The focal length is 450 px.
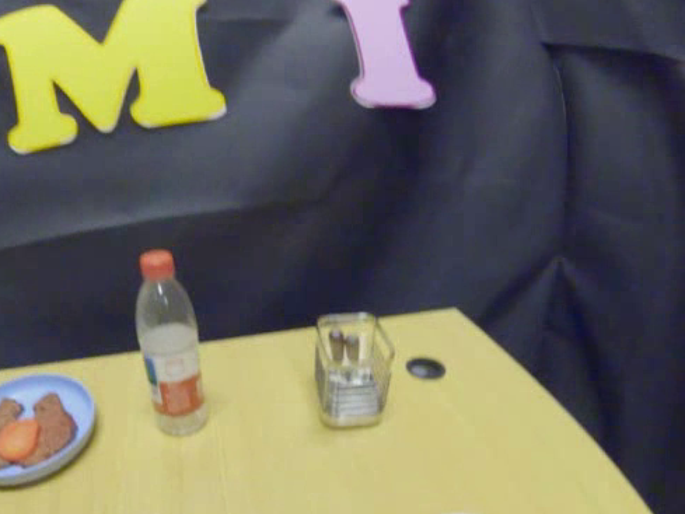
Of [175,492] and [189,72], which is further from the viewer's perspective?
[189,72]

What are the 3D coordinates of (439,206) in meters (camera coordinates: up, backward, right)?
(0.118, -0.873, 0.195)

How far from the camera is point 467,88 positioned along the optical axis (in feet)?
2.662

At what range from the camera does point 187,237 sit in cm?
71.3

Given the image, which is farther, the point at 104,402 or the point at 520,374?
the point at 520,374

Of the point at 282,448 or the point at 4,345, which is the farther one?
the point at 4,345

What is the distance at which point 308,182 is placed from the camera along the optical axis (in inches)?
30.35

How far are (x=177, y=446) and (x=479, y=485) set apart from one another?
0.342 meters

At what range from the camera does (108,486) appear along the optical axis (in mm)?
352

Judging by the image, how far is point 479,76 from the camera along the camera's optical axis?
2.656 ft

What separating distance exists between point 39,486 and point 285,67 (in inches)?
30.55

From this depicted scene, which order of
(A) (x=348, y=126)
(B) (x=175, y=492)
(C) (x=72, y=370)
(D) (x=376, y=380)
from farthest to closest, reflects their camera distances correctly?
(A) (x=348, y=126) > (C) (x=72, y=370) > (D) (x=376, y=380) > (B) (x=175, y=492)

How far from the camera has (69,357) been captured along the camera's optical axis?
668mm

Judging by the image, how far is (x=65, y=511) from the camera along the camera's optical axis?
1.000 ft

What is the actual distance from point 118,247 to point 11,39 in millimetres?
473

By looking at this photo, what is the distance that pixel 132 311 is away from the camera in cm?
70.2

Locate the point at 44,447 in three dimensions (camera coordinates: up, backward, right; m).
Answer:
(-0.234, -0.370, -0.318)

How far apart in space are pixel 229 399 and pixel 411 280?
49.6cm

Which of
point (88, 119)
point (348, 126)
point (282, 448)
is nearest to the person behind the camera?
point (282, 448)

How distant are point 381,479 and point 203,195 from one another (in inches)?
21.57

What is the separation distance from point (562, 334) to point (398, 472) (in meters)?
0.684

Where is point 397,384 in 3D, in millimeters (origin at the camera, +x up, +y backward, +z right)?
(-188, -585, 80)

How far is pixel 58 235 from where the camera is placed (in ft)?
2.044
